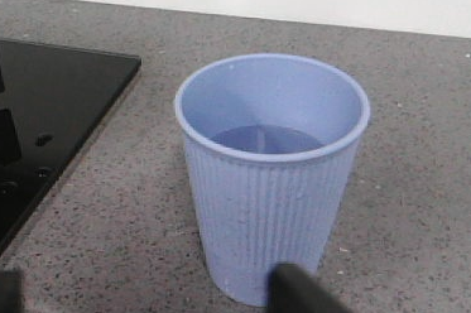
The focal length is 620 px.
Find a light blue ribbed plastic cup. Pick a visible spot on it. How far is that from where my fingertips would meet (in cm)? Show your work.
Where the fingertips would meet: pixel (153, 311), depth: about 11.7 cm
Light blue ribbed plastic cup: pixel (273, 124), depth: about 31.3 cm
Ahead = object depth - fingertip depth = 31.3 - 11.7 = 19.6 cm
Right of the fingertips: about 6.2 cm
Down from the fingertips: about -4.1 cm
Total distance = sqrt(ahead^2 + right^2 + down^2) = sqrt(19.6^2 + 6.2^2 + (-4.1)^2) = 21.0 cm
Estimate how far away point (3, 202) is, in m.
0.38
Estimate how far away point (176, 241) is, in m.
0.35
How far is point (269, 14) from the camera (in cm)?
56.3
